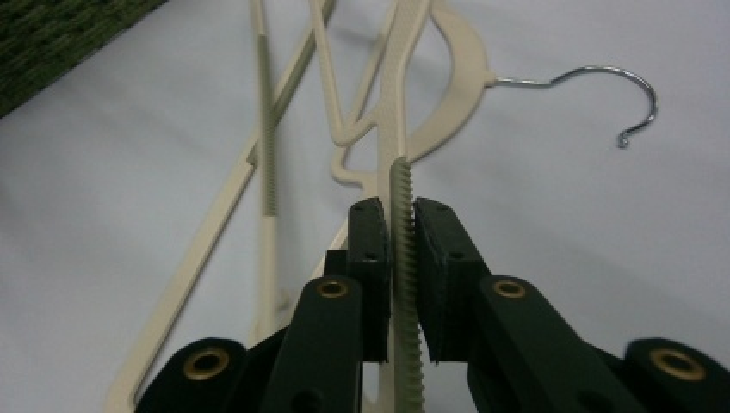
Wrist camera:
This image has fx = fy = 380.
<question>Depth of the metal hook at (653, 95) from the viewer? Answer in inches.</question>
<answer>7.2</answer>
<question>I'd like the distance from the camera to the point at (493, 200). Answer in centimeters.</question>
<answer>17.1</answer>
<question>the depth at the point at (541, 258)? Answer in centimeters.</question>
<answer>15.4</answer>
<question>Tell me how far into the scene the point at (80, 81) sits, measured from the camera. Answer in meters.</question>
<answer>0.288</answer>
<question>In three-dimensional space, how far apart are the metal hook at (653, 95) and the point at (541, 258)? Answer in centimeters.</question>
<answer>10.6</answer>
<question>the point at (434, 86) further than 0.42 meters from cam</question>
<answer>no</answer>
